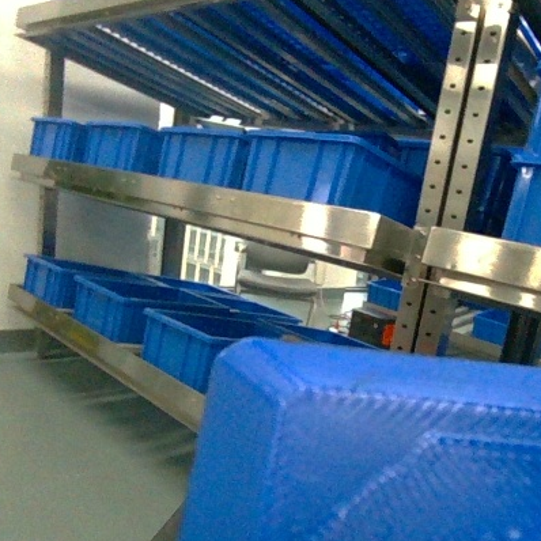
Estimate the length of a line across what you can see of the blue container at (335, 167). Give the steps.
True span ≈ 14.2 cm
Edges: (327, 203), (342, 137)
Span in the image = √((342 − 327)² + (203 − 137)²) = 68 px
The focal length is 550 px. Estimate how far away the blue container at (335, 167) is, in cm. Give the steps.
Depth = focal length × true span / span in the image = 550 × 14.2 / 68 = 114.9 cm
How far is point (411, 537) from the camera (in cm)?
6.0
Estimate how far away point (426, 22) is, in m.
1.357
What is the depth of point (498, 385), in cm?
7.0
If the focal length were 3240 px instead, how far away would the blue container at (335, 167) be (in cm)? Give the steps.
Depth = focal length × true span / span in the image = 3240 × 14.2 / 68 = 676.6 cm
